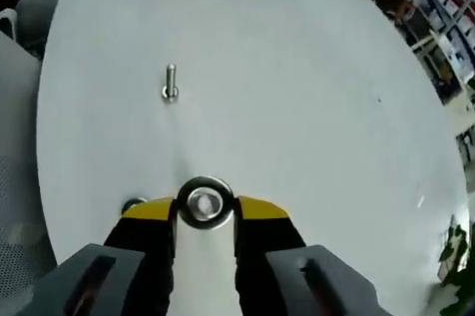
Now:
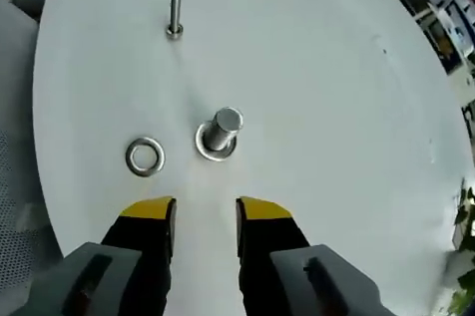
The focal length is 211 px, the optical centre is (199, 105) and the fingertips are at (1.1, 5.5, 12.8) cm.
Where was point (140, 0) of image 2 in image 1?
[139, 52]
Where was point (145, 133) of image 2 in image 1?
[139, 192]
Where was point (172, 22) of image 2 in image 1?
[168, 87]
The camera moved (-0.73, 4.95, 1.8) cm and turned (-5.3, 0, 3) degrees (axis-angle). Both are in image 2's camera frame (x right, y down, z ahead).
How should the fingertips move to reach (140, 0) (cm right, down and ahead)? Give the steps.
Same point in image 1: (139, 52)
Lens distortion: too large to triangulate
Depth by eye ≈ 26.1 cm
Right of the camera ≈ -8.3 cm
Down from the camera ≈ -14.8 cm
From the fingertips = (right, down, depth) − fingertips = (-8.3, -14.8, 26.1) − (1.1, 5.5, 12.8) = (-9.4, -20.3, 13.3) cm
Between the fingers? no
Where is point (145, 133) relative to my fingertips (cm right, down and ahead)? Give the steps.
Same point in image 1: (139, 192)
Lens distortion: too large to triangulate
Depth by eye ≈ 18.9 cm
Right of the camera ≈ -5.0 cm
Down from the camera ≈ 2.5 cm
From the fingertips = (right, down, depth) − fingertips = (-5.0, 2.5, 18.9) − (1.1, 5.5, 12.8) = (-6.1, -3.0, 6.1) cm
Between the fingers? no
